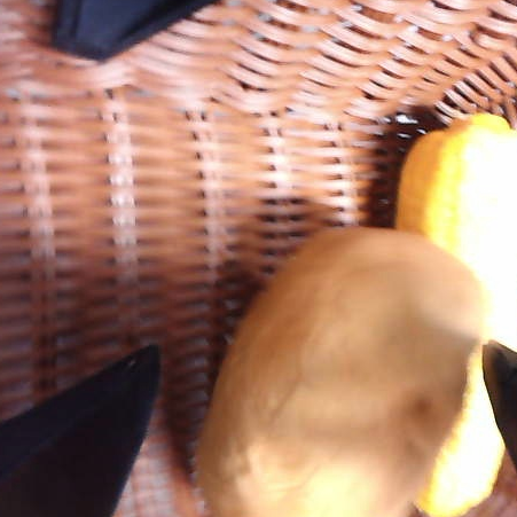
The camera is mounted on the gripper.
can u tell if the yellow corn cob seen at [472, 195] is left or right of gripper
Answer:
right
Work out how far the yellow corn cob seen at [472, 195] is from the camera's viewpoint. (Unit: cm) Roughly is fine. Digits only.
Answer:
17
